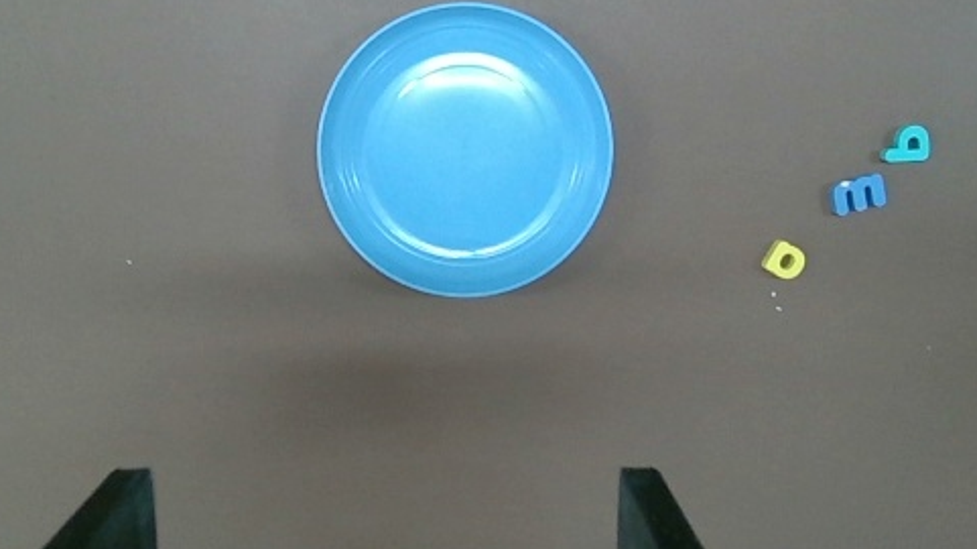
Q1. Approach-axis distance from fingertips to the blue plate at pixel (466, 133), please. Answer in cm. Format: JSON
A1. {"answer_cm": 38.6}

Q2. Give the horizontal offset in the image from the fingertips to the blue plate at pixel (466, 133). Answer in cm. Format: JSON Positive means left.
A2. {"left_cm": -2.8}

